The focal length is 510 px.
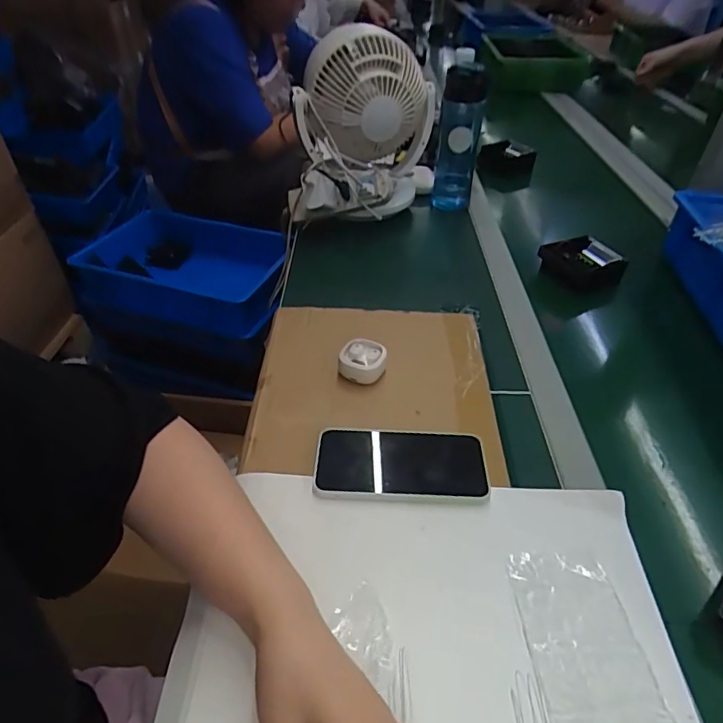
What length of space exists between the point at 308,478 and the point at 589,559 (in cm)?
24.8

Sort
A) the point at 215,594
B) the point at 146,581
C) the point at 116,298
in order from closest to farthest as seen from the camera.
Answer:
the point at 215,594 < the point at 146,581 < the point at 116,298

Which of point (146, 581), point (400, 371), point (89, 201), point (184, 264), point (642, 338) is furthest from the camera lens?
point (89, 201)

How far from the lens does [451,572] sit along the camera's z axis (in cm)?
40.6

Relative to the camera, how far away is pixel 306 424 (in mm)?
532

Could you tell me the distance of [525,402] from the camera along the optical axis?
56.6 cm

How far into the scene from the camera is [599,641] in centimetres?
37.0

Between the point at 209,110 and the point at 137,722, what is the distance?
139.7 centimetres

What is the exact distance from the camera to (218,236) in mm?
1206

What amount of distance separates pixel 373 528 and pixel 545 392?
0.29 meters

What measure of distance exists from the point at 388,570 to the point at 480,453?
145mm

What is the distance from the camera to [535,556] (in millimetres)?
415

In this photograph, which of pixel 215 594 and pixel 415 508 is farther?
pixel 415 508

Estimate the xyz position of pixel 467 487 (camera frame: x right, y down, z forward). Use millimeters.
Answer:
(94, 112, 453)

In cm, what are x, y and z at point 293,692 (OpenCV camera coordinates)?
(-3.8, 18.4, 28.3)

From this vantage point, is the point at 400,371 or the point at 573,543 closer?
the point at 573,543

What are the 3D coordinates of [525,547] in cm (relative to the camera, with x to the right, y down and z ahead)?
(13.6, 15.4, 42.0)

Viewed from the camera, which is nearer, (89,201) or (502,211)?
(502,211)

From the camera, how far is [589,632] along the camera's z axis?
37.4cm

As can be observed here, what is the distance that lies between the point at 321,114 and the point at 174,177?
3.112ft

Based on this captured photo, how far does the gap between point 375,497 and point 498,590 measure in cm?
12.3

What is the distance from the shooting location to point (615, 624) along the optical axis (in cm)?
38.2

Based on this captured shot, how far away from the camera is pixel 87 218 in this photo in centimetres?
186.7
